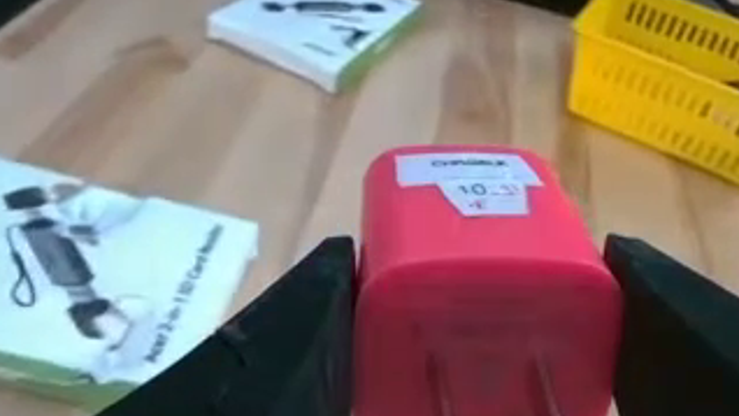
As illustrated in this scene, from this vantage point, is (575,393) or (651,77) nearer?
(575,393)

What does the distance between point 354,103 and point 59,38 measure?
6.07 inches

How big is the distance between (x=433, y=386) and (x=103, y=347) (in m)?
0.171

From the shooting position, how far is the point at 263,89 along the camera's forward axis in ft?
1.289

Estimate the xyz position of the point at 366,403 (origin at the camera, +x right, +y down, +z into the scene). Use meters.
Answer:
(0.000, 0.024, 0.095)

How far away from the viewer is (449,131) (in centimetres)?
39.7

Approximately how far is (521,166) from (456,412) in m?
0.038

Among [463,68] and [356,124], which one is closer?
[356,124]

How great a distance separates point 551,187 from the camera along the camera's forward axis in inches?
4.24

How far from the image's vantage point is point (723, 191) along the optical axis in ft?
1.315

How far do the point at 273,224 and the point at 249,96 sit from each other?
3.82 inches

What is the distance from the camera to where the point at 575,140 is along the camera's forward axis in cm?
41.2

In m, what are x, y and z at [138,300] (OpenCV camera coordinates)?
(-0.074, 0.030, 0.253)

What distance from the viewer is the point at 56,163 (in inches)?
12.63

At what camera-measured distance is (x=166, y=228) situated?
0.921 feet

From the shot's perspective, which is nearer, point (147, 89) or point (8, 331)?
point (8, 331)

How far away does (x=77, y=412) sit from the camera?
0.782 ft

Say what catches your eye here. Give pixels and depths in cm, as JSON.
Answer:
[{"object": "red plug adapter", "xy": [489, 305], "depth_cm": 8.9}]
